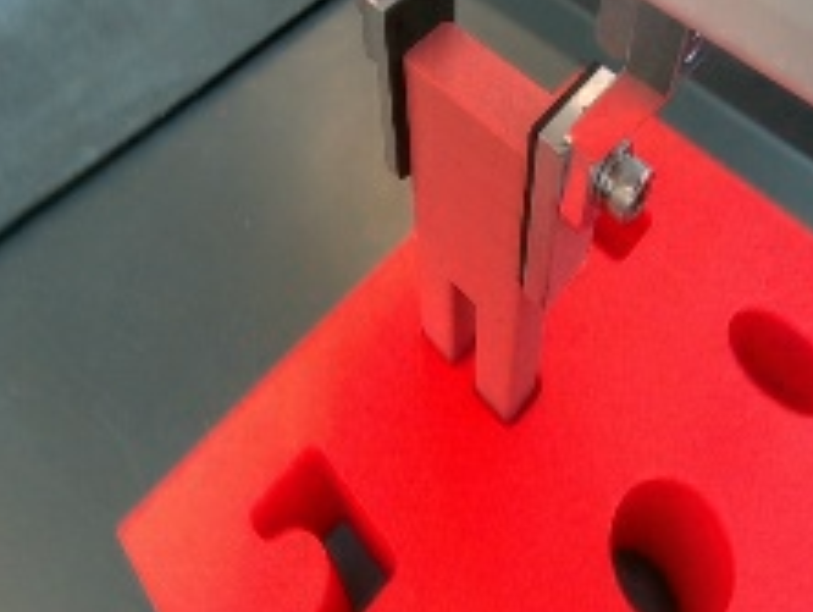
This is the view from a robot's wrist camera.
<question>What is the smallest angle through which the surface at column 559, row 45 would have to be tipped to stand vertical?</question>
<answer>approx. 90 degrees</answer>
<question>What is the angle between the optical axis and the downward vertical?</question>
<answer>approx. 36 degrees</answer>
